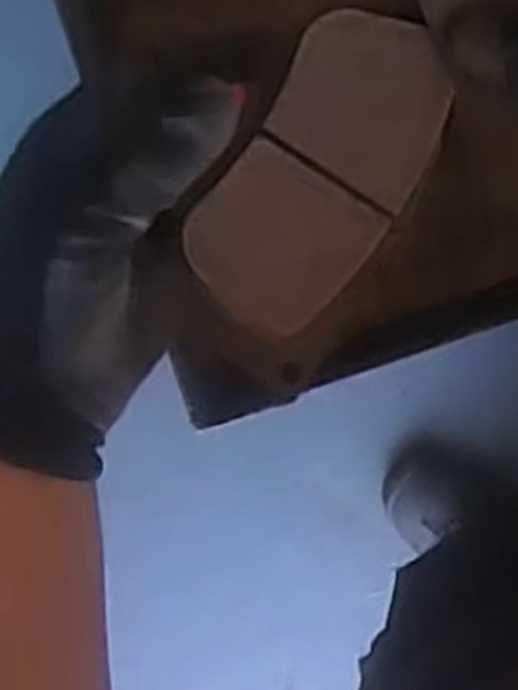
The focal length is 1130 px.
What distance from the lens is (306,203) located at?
356 mm

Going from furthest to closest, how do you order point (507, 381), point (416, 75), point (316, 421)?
point (316, 421) > point (507, 381) > point (416, 75)

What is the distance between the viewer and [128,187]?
0.320 metres

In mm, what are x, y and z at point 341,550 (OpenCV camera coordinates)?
(105, 257, 1418)

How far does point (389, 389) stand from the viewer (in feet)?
4.508

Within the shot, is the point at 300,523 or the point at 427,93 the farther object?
the point at 300,523

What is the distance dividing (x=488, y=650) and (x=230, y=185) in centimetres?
28.5

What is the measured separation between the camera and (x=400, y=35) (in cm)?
35.0

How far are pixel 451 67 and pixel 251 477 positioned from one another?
1.115m

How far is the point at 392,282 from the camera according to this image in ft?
1.197

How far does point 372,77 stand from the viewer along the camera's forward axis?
1.159 feet

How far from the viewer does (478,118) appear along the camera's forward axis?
14.00 inches

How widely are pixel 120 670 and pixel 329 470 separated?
368mm

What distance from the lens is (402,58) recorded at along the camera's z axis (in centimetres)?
35.2

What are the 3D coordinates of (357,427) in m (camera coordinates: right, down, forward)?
(0.123, 0.103, 1.401)

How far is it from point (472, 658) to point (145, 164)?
0.318 m

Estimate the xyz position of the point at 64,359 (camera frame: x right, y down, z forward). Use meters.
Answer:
(-0.058, 0.004, 0.343)

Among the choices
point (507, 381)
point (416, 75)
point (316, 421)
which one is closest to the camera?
point (416, 75)

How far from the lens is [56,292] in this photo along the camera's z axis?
1.082ft

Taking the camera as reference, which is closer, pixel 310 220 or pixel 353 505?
pixel 310 220

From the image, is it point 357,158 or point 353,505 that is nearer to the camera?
point 357,158

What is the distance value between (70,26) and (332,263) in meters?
0.232

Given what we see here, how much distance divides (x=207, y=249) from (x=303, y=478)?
1.087 meters
